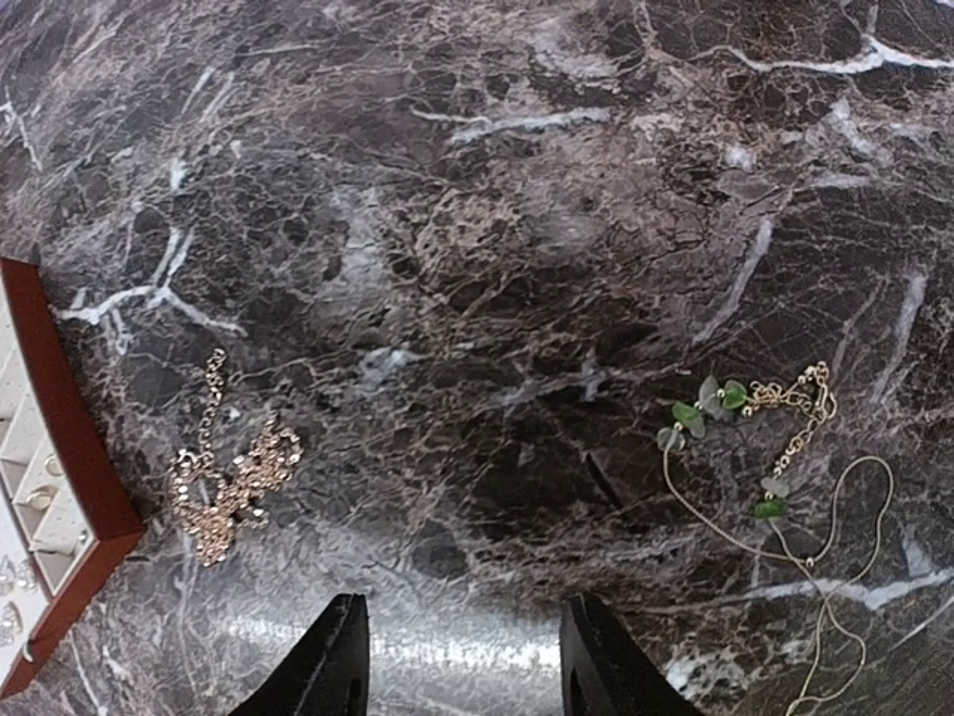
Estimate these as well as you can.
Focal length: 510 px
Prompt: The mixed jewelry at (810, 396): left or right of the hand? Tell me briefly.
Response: Relative to the end effector, the mixed jewelry at (810, 396) falls on the right.

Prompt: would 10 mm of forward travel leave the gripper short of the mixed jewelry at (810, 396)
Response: Yes.

